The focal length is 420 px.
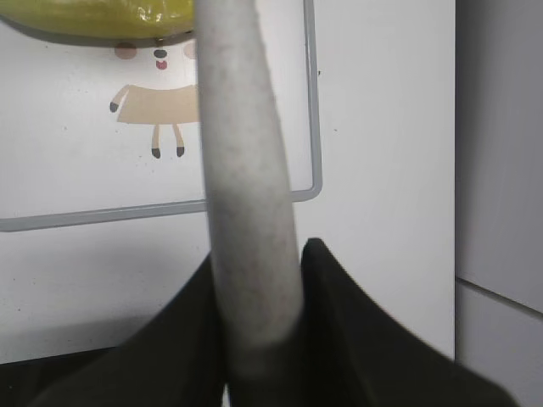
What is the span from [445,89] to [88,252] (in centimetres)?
29.3

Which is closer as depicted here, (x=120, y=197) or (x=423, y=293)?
(x=120, y=197)

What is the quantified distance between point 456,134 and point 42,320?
337 millimetres

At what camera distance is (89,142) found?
0.27 metres

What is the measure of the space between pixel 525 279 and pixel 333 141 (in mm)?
170

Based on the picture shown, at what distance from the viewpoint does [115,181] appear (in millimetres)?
277

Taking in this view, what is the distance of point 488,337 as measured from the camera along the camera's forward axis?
0.34 m

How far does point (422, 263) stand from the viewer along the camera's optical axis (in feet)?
1.13

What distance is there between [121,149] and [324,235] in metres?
0.16

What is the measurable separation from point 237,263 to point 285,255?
11 millimetres

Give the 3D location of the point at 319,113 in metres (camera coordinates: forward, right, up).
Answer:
(0.311, 0.034, 0.056)

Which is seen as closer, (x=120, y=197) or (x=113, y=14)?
(x=113, y=14)

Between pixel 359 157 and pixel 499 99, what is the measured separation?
112 mm

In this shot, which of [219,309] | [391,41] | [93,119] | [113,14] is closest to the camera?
[219,309]

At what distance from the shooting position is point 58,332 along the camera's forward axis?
0.28 meters

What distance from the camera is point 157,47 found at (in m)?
0.28

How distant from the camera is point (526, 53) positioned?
294 millimetres

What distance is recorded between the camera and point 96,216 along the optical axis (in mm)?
276

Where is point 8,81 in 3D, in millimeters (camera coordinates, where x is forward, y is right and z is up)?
(258, -163, 65)

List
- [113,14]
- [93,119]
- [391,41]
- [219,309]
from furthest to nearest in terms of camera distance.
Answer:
1. [391,41]
2. [93,119]
3. [113,14]
4. [219,309]

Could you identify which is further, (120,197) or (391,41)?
(391,41)

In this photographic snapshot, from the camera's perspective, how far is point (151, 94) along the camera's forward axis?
0.911 feet

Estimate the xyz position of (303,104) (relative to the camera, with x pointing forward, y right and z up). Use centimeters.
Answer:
(30.4, 2.2, 6.1)
